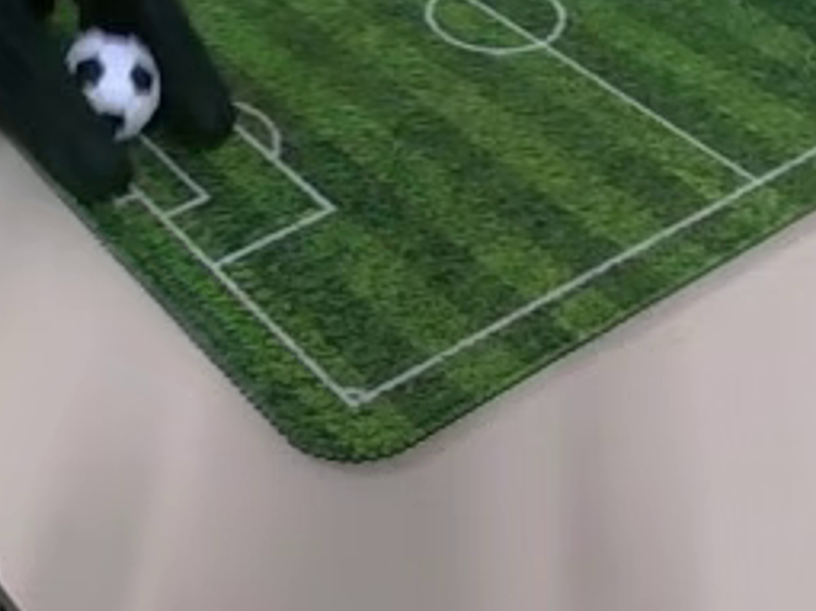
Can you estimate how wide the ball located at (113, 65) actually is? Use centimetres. 2.2 centimetres.
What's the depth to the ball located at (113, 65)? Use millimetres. 266 millimetres.
